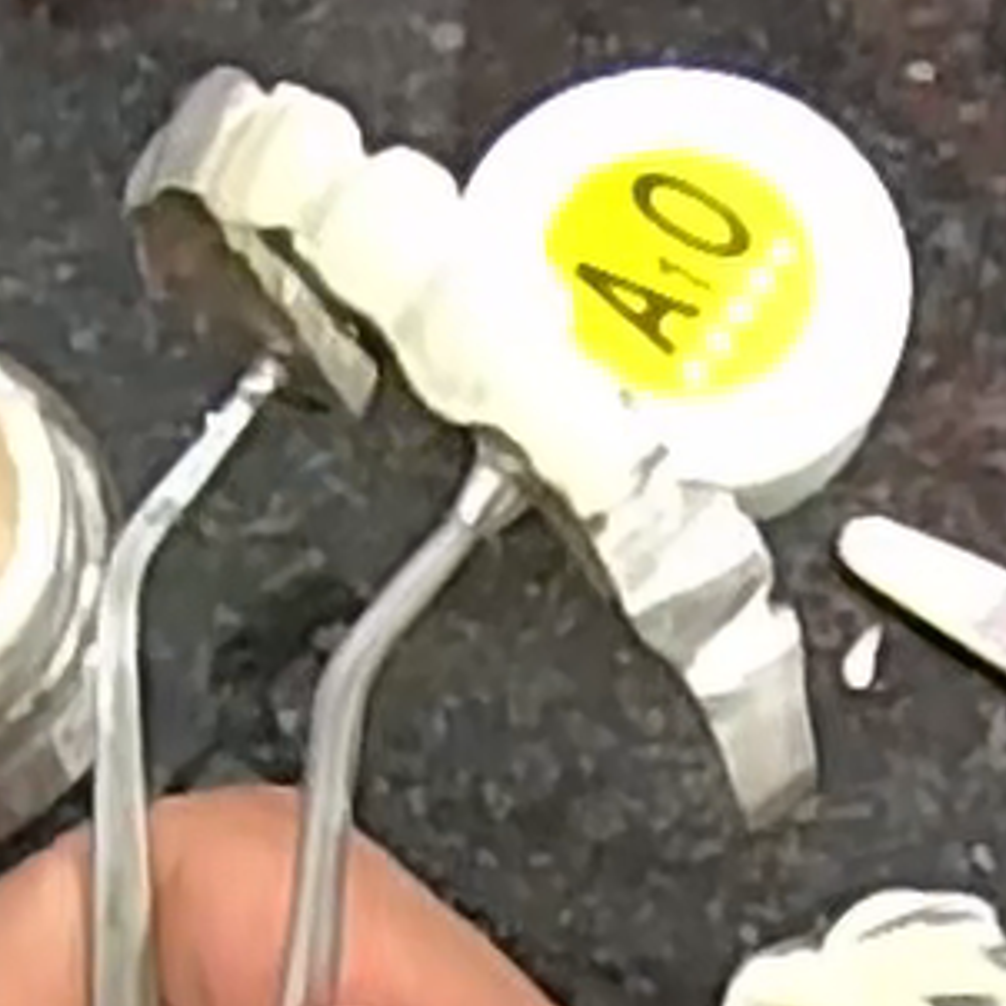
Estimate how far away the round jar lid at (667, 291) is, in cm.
18.3
